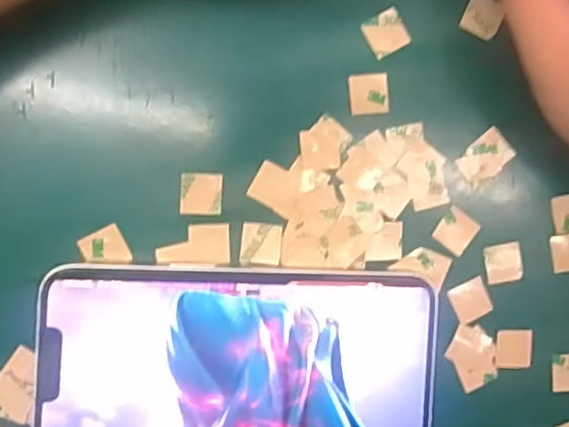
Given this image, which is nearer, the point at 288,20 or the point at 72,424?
the point at 72,424

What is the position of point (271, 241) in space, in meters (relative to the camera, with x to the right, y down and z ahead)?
(-0.005, 0.010, 0.238)

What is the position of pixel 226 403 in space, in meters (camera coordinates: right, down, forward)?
(-0.021, 0.069, 0.235)

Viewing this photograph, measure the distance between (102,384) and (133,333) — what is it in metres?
0.021

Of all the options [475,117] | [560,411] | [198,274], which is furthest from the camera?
[475,117]

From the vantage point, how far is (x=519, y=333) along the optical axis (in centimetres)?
25.0

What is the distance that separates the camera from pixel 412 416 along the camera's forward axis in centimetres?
24.2

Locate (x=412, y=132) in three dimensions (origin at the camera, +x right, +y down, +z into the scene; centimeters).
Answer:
(5.1, -3.2, 23.8)

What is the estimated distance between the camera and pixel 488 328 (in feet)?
0.815

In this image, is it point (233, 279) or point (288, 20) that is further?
point (288, 20)

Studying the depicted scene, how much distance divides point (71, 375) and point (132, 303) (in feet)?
0.106

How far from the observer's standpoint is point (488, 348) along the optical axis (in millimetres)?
249

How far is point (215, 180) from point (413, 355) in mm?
102

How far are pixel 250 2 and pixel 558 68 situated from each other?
14.5 cm

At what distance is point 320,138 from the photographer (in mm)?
234

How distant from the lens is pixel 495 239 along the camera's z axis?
24.5cm

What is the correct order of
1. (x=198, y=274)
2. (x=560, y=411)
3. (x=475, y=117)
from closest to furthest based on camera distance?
(x=198, y=274) → (x=560, y=411) → (x=475, y=117)

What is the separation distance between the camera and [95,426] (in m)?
0.232

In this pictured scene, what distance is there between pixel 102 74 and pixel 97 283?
0.087m

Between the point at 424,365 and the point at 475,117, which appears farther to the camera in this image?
the point at 475,117

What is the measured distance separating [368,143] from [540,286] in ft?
0.307

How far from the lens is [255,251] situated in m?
0.239

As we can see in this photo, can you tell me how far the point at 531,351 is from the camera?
251 millimetres
